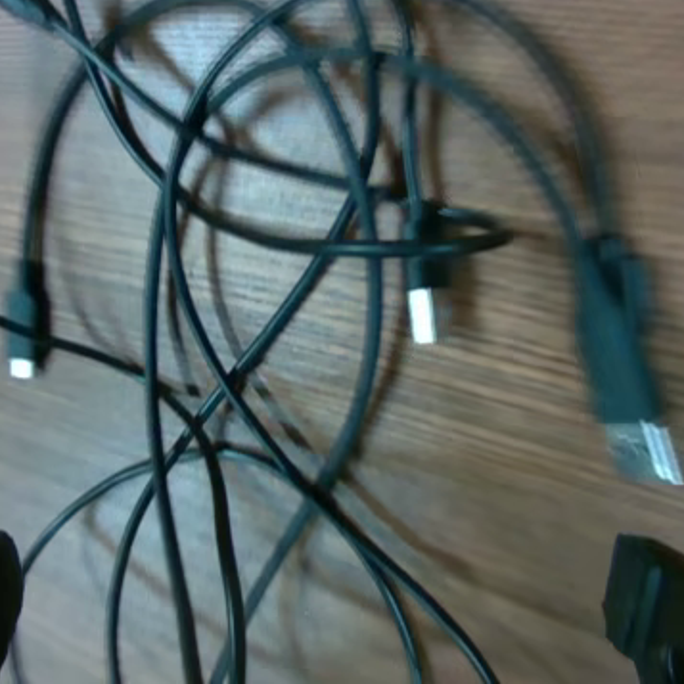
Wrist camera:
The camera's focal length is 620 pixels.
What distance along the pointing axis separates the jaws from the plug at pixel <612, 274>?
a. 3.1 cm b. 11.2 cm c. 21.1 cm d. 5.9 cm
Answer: d
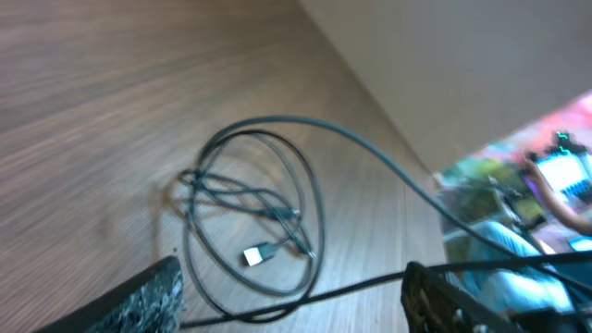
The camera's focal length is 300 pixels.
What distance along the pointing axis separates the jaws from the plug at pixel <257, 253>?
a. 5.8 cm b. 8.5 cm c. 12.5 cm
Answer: c
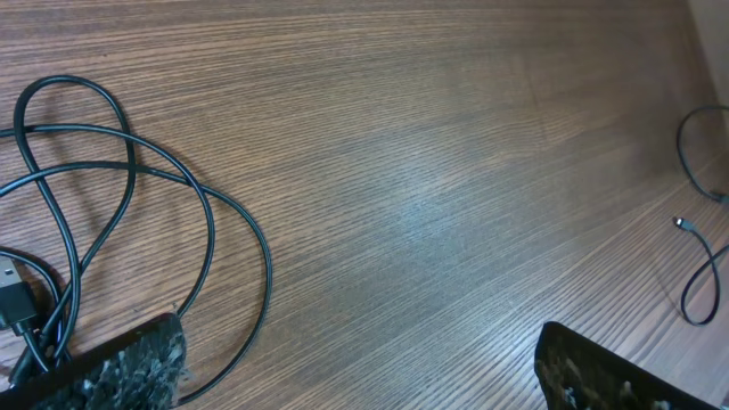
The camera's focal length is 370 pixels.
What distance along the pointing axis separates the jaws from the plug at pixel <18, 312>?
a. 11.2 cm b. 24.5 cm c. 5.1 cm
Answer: c
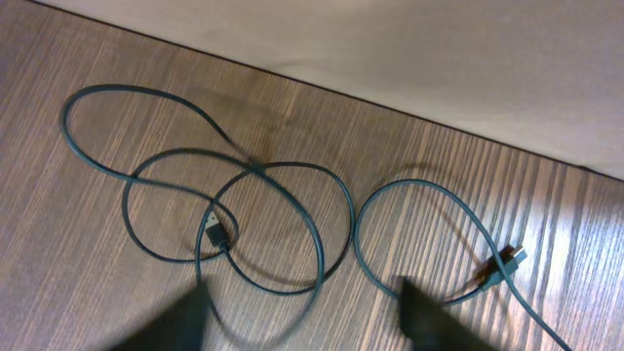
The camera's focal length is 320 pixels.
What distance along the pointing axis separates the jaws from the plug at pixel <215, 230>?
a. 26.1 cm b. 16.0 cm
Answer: b
